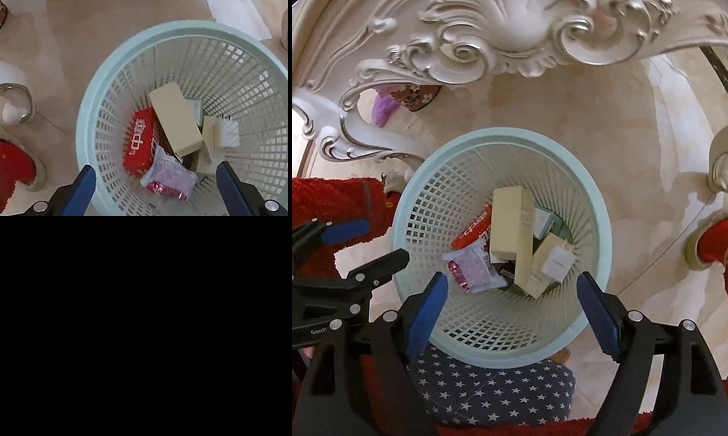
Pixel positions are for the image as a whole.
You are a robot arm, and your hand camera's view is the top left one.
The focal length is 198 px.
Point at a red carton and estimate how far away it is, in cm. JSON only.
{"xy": [139, 144], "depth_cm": 27.3}
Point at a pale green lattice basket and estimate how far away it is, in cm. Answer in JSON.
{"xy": [88, 115], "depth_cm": 16.7}
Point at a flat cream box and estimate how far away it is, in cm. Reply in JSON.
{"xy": [176, 121], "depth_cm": 27.0}
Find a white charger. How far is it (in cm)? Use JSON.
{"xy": [227, 130], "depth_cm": 30.4}
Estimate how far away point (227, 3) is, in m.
0.471
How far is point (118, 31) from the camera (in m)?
0.433
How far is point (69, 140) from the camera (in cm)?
38.8
